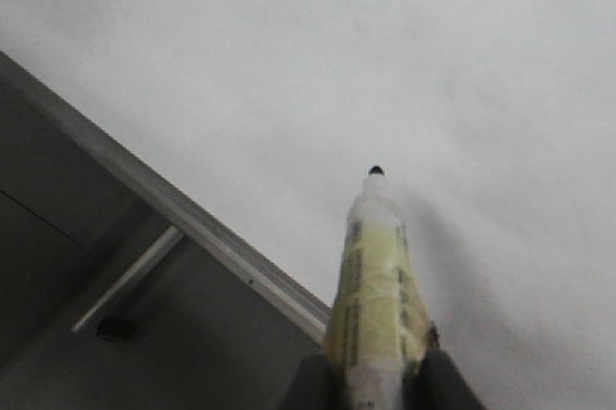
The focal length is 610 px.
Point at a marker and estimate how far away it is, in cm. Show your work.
Position in the image: (379, 335)
Endpoints: (326, 354), (418, 362)
Apparent size = sqrt((418 - 326)**2 + (362 - 354)**2) = 92 px
Actual size ~ 1.8 cm
Depth = focal length * actual size / apparent size = 610 * 1.8 / 92 = 11.9 cm
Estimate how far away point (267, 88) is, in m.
0.259
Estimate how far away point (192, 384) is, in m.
1.162
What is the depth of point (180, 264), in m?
1.265
